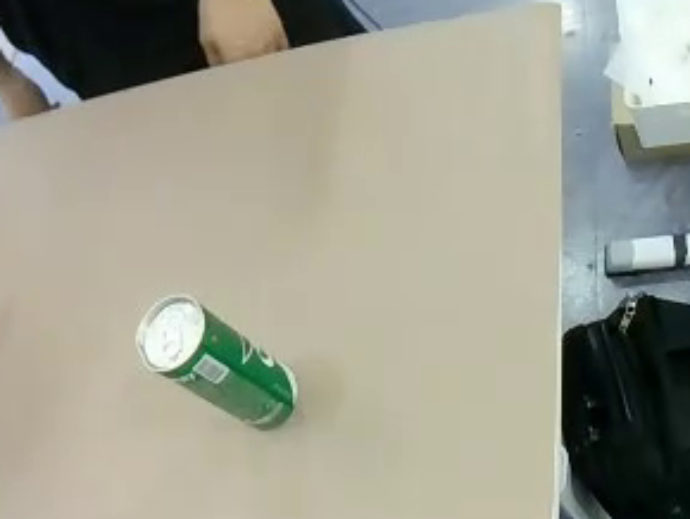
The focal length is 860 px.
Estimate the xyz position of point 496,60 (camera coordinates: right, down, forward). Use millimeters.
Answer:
(127, -171, 712)

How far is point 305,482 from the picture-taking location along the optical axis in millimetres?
609

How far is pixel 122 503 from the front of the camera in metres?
0.67

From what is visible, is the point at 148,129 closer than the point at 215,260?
No

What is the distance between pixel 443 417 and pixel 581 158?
1.21m

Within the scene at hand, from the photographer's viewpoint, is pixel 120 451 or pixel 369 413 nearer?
pixel 369 413

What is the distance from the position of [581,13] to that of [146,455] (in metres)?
1.55

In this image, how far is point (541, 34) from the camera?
0.71m

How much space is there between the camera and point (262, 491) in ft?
2.04

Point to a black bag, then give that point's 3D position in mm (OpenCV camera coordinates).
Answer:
(684, 417), at (432, 201, 1023)

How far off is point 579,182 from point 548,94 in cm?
103.0

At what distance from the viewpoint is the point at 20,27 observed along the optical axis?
3.306 ft

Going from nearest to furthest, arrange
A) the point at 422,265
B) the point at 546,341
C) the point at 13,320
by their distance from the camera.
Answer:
the point at 546,341, the point at 422,265, the point at 13,320

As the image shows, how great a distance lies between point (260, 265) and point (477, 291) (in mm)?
194

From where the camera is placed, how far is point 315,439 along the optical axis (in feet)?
2.04

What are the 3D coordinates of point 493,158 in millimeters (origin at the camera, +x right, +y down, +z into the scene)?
(117, -81, 666)

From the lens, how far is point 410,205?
0.68m

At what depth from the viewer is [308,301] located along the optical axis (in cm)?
68.0
